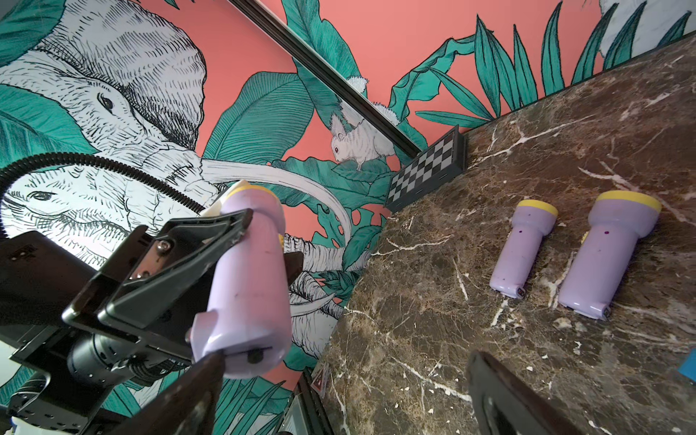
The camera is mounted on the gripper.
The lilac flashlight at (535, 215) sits 33.4 centimeters from the gripper's fingertips.
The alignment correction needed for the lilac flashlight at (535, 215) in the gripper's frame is 24.3 centimeters right and 4.3 centimeters down.
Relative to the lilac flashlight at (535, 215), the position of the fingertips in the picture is lower.
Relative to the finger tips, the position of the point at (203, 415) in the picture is lower.
